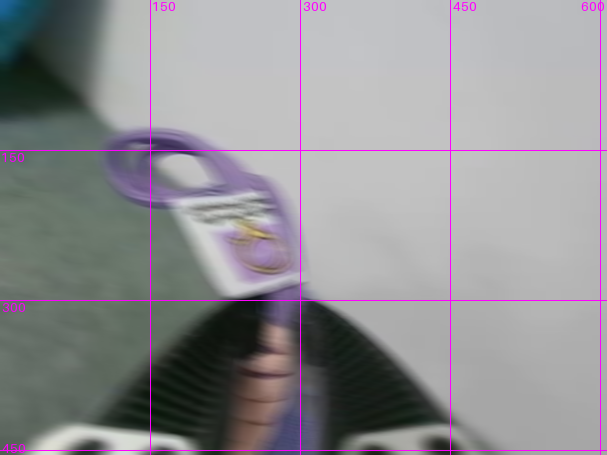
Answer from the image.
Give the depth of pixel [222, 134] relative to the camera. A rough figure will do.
Roughly 43 centimeters.
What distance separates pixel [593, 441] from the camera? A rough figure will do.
Roughly 37 centimeters.
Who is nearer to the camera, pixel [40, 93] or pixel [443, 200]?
Pixel [443, 200].
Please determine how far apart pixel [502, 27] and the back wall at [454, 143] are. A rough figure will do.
Roughly 8 centimeters.
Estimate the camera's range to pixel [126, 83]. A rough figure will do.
Roughly 46 centimeters.
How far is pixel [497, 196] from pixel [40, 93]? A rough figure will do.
Roughly 52 centimeters.
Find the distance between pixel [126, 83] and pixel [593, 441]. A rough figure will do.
Roughly 57 centimeters.
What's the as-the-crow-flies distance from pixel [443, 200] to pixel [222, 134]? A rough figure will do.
Roughly 22 centimeters.
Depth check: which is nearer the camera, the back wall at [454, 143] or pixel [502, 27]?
Pixel [502, 27].
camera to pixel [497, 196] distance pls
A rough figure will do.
Roughly 32 centimeters.
